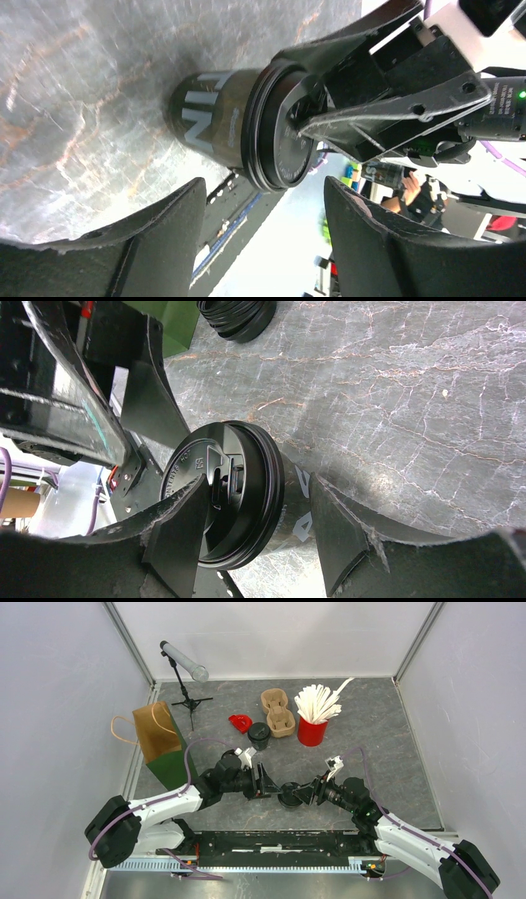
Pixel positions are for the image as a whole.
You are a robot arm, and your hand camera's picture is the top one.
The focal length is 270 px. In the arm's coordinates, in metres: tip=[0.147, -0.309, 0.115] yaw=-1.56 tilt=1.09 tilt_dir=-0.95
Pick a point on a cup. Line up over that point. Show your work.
Cup: at (207, 117)
Going straight down, the gripper lands at: (251, 179)
Gap right in the picture: about 0.010 m, ignoring height (the point only appears left of the landing spot because of the viewpoint)
Gap up in the picture: about 0.030 m
Picture right, in the arm's axes = (cos(yaw), sin(yaw)) = (cos(-1.56), sin(-1.56)) = (0.011, -1.000)
Picture up, in the arm's axes = (-sin(yaw), cos(yaw)) = (1.000, 0.011)
Move = gap right * picture right + gap up * picture up = 0.010 * (0.011, -1.000) + 0.030 * (1.000, 0.011) = (0.030, -0.010) m
New position = tip + move = (0.147, -0.309) + (0.030, -0.010) = (0.177, -0.319) m
Distance to move = sqrt(0.030^2 + (-0.010)^2) = 0.032 m
Lined up to begin with (within 0.02 m)? 0.032 >= 0.02, so no
